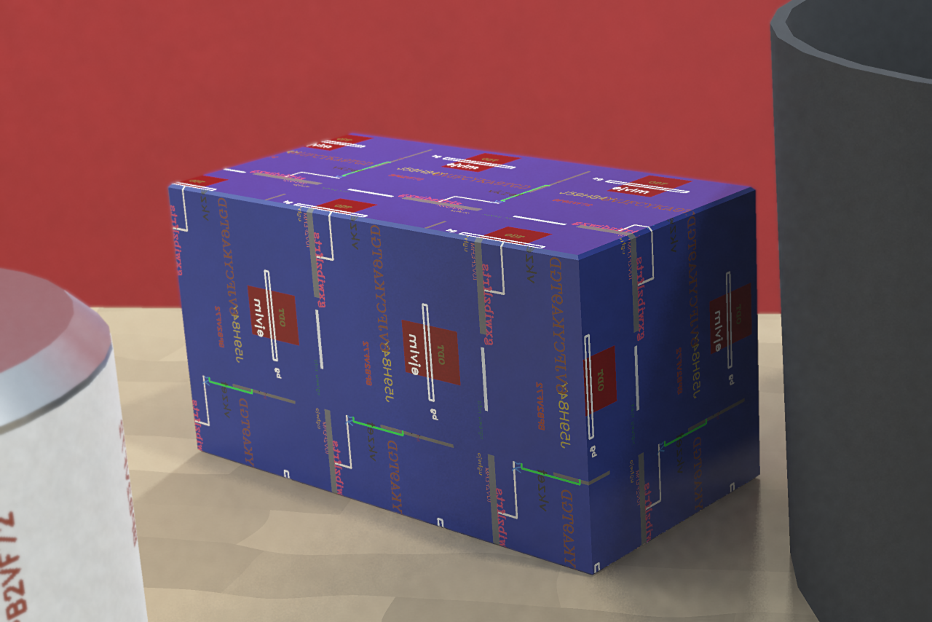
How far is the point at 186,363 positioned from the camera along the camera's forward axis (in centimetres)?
54.5

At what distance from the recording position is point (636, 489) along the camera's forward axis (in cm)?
40.0

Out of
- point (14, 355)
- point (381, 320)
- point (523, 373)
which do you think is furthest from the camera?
point (381, 320)

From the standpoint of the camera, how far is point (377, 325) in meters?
0.42

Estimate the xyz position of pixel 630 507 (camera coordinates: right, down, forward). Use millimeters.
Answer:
(36, 43, 399)

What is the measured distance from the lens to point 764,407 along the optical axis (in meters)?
0.48

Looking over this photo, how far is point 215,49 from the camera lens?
2807 millimetres

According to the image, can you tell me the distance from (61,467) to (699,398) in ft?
0.75

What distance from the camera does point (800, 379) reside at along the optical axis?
36.0 cm

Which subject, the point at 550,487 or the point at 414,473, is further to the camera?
the point at 414,473

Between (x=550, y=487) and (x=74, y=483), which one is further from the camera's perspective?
(x=550, y=487)

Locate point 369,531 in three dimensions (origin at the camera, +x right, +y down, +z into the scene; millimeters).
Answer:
(-22, 51, 423)

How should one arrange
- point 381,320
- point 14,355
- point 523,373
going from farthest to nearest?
point 381,320 → point 523,373 → point 14,355

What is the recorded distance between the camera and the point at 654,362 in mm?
397

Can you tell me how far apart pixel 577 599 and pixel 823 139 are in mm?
114

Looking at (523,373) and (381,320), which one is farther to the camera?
(381,320)

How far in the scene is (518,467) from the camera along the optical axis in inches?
15.70

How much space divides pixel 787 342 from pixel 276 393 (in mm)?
136

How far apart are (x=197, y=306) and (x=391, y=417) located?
2.66 inches

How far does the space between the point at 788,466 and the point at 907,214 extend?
94 millimetres

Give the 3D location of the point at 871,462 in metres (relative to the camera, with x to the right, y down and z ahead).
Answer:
(0.074, 0.028, 0.334)

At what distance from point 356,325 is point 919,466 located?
147mm

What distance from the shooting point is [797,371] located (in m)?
0.36
